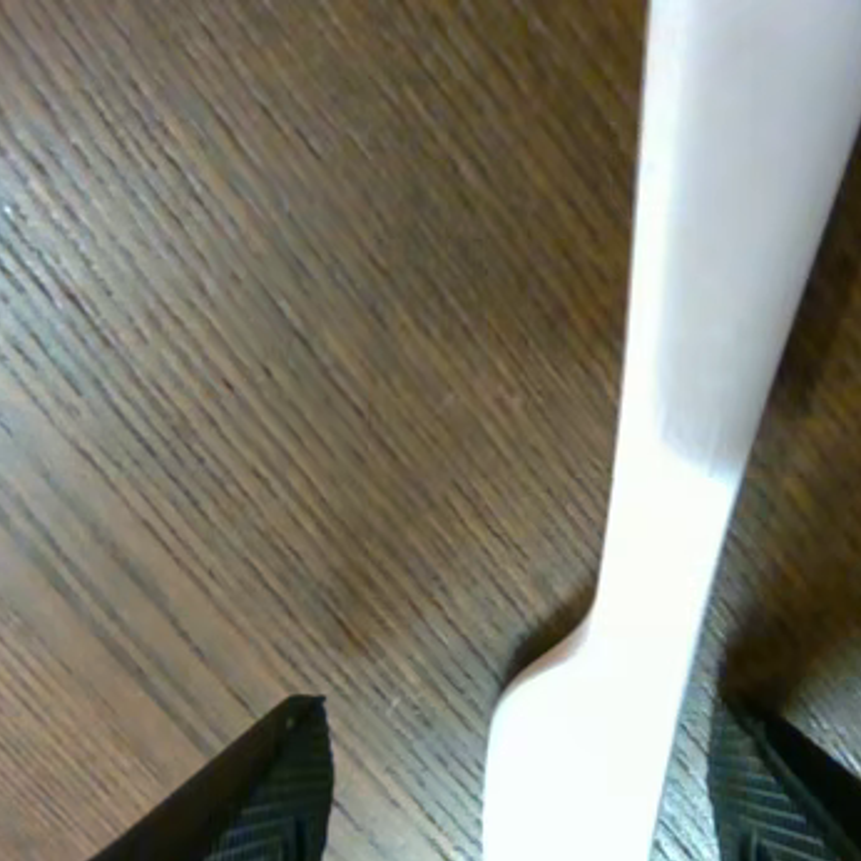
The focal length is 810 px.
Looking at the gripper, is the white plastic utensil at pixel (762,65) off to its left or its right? Right.
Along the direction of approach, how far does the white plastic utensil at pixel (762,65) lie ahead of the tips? 0.3 inches.
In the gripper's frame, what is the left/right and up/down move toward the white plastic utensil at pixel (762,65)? 0.8 inches to the right; 2.8 inches up.
